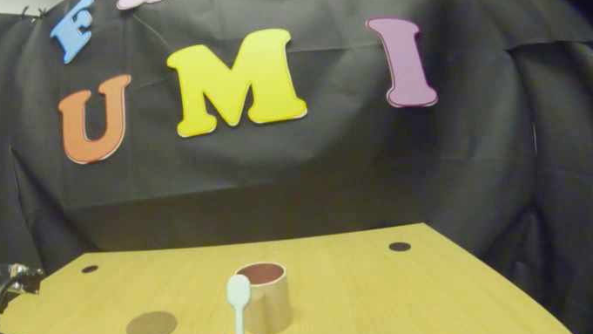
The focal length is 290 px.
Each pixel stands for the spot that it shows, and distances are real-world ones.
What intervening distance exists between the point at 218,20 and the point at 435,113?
672mm

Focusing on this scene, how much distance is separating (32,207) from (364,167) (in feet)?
3.702

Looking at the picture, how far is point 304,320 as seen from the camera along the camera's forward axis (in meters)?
0.361

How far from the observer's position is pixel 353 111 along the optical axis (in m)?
0.689

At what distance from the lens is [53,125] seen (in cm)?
70.1

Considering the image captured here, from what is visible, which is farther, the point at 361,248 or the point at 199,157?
the point at 199,157

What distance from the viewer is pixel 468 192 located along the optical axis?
0.695 meters

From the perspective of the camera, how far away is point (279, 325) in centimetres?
33.3

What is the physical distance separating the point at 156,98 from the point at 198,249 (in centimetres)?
51.5

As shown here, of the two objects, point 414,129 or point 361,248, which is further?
point 414,129

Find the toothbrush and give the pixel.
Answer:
(239, 309)

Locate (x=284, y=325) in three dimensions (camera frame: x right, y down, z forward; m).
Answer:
(-0.009, 0.254, 0.339)

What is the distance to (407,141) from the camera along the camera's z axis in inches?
27.30

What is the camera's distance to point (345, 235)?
72.0 cm

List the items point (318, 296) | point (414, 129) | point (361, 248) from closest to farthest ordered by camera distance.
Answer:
point (318, 296) → point (361, 248) → point (414, 129)

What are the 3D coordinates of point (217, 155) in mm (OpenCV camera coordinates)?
(-204, -37, 709)

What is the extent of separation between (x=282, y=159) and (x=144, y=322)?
0.520 m

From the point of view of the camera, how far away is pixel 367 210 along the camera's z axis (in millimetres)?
728
